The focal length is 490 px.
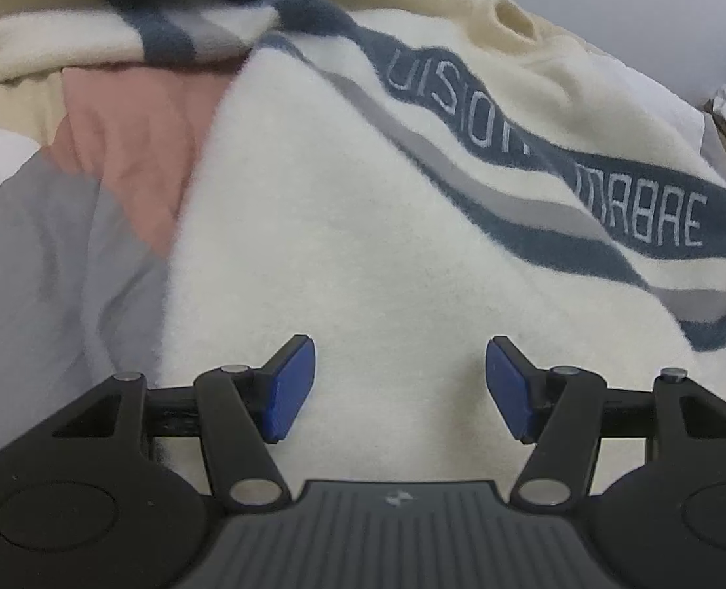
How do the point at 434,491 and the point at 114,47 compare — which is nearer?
the point at 434,491

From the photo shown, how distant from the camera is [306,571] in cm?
5.1

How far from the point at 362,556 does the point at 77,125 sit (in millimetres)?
263

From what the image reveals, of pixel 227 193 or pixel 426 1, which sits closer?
pixel 227 193

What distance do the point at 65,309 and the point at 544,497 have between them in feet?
0.635

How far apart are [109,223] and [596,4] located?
1168mm

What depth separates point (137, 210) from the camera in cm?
21.6

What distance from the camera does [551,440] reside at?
76 millimetres

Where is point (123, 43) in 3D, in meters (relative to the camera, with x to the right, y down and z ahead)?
(-0.161, -0.157, 0.264)

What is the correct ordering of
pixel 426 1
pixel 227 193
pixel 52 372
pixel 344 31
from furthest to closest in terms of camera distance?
pixel 426 1 → pixel 344 31 → pixel 227 193 → pixel 52 372

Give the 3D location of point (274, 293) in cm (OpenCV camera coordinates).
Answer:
(-3.4, 0.0, 18.7)

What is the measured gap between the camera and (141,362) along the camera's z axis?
183mm

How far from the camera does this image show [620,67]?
533 millimetres

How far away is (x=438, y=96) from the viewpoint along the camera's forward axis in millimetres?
337

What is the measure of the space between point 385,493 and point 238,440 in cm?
2.9

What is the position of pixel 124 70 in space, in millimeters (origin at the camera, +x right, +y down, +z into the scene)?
(-158, -139, 269)

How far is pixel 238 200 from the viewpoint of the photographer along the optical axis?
20.8 centimetres

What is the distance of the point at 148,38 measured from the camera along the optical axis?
0.273 meters

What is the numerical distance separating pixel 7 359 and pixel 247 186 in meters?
0.130

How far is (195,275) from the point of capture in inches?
7.45

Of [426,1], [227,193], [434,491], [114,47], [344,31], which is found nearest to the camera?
[434,491]

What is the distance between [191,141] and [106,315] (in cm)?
12.3

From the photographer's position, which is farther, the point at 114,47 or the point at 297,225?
the point at 114,47
